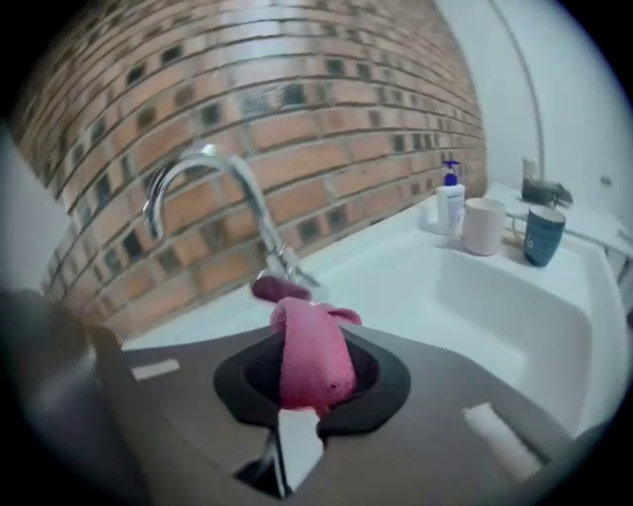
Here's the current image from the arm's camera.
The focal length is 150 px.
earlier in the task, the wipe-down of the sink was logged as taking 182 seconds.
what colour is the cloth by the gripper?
the cloth is pink.
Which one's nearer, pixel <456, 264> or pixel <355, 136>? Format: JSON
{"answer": "pixel <456, 264>"}
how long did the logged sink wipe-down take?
it took 182 seconds.
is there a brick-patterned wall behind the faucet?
yes, the wall behind the faucet has a brick pattern.
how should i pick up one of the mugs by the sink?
grip it gently around the body or by the handle and keep it upright so it doesn't slip or spill.
